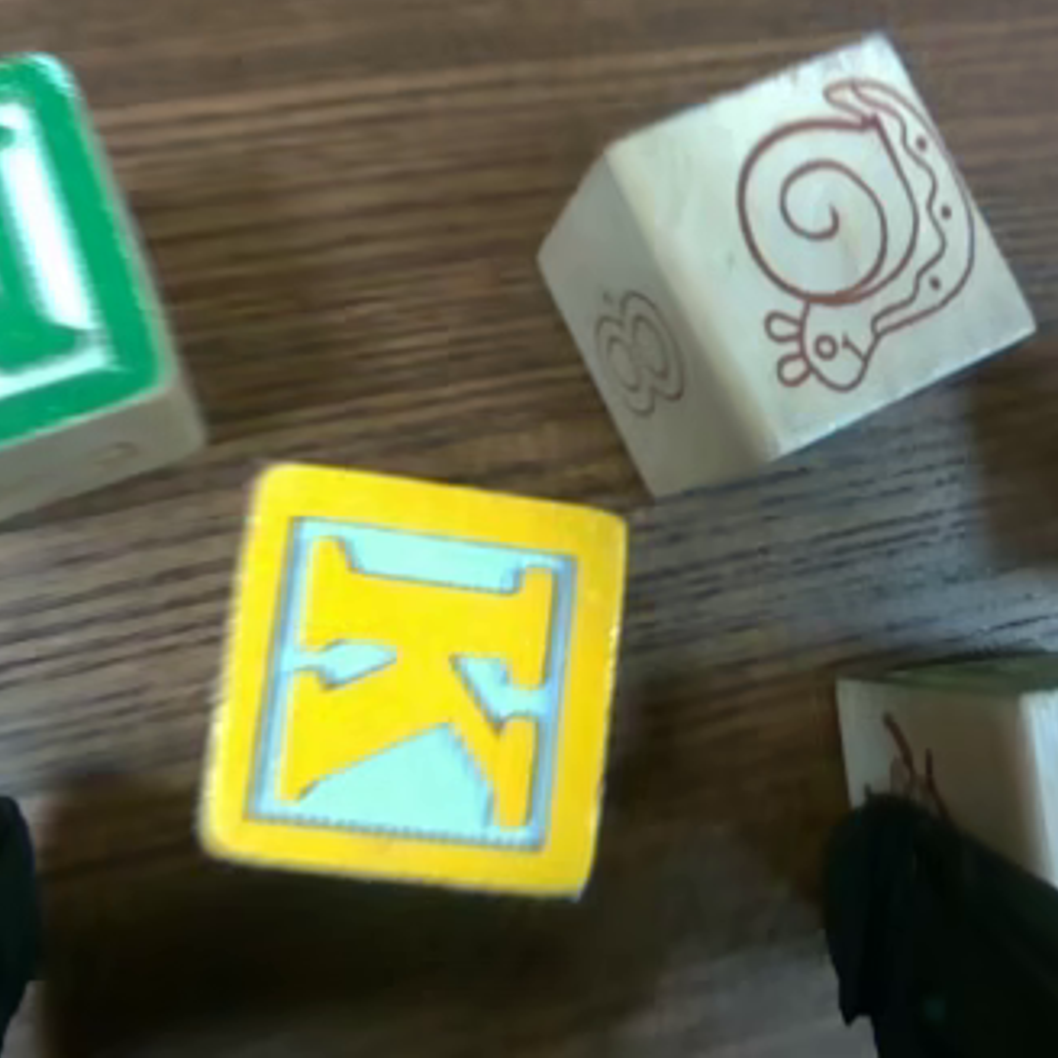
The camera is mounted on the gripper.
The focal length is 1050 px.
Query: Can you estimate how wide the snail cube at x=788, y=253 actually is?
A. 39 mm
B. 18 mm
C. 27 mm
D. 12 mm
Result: A
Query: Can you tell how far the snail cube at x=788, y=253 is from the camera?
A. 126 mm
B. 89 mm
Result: B
